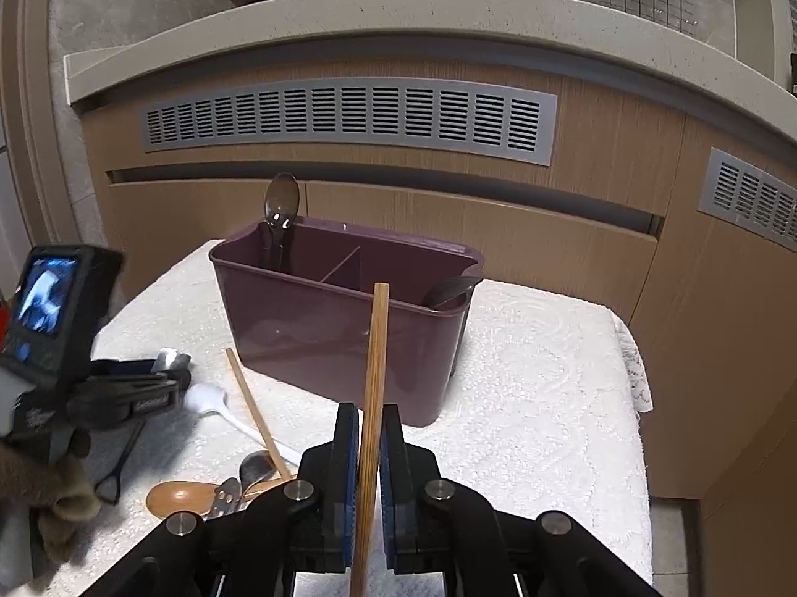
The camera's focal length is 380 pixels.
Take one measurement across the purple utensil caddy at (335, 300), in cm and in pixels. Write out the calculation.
Real span ≈ 13.6 cm
Opposite edges: (307, 392), (359, 226)
Apparent span = √((359 − 307)² + (392 − 226)²) = 174 px
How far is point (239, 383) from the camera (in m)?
0.301
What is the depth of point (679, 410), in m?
0.440
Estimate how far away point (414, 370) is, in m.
0.238
